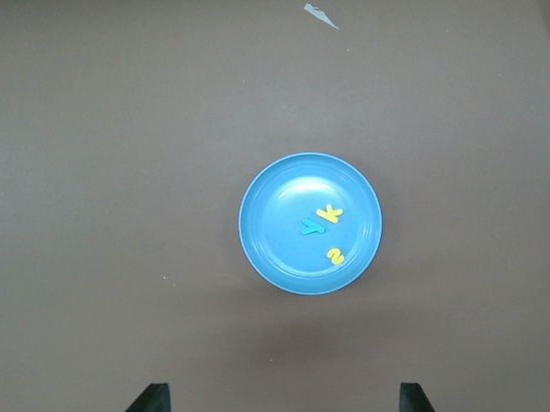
narrower than 3.3 inches, the blue plate at <311, 211>?
no

How far away does the blue plate at <311, 211> sit from the point where this was shot? Report lengths in inches.
approx. 21.7 inches

